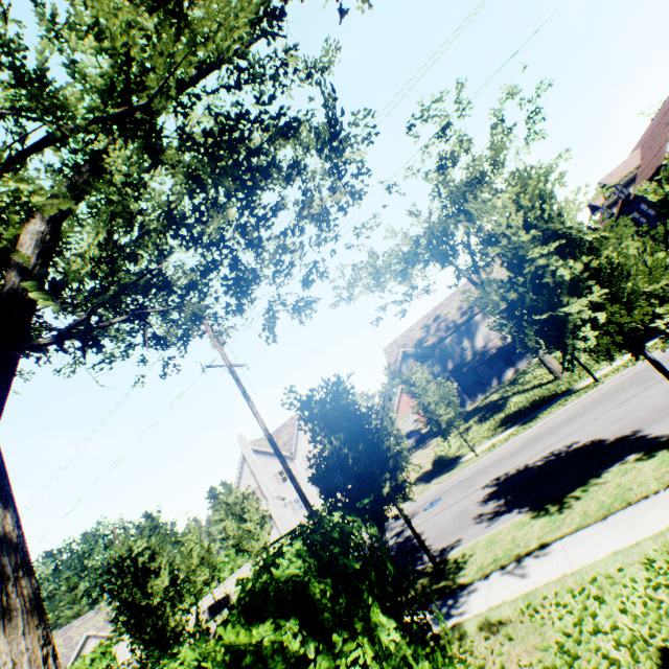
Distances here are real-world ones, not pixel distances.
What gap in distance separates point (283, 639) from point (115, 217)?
4.63m

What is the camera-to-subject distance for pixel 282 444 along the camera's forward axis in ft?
136

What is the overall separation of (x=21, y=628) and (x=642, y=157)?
46.5 meters

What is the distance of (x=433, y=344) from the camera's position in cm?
3641

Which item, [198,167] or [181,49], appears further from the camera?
[181,49]

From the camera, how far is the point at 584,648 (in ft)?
15.0

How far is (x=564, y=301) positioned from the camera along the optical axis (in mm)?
7066

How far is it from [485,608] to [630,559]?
2750 millimetres

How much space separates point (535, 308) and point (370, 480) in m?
6.10

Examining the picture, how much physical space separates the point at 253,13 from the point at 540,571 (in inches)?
371

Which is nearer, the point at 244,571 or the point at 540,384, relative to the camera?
the point at 540,384

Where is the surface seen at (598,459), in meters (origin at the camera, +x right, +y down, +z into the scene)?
(7.40, 3.50, 9.38)

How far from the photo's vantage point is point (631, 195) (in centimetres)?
3195

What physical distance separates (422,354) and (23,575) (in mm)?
35287

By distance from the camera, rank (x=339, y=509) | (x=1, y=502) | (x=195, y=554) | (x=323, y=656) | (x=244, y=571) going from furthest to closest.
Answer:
(x=244, y=571), (x=195, y=554), (x=339, y=509), (x=323, y=656), (x=1, y=502)

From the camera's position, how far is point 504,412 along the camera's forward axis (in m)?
23.4

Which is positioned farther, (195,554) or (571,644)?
(195,554)

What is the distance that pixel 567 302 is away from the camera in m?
7.11

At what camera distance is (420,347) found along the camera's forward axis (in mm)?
37781

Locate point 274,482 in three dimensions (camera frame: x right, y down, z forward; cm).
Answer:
(-717, 1765, 3991)

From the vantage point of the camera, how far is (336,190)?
5.60m

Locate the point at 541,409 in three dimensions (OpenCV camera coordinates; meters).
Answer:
(11.74, 4.23, 18.92)

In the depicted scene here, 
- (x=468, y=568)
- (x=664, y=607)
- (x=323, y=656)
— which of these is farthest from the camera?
(x=468, y=568)
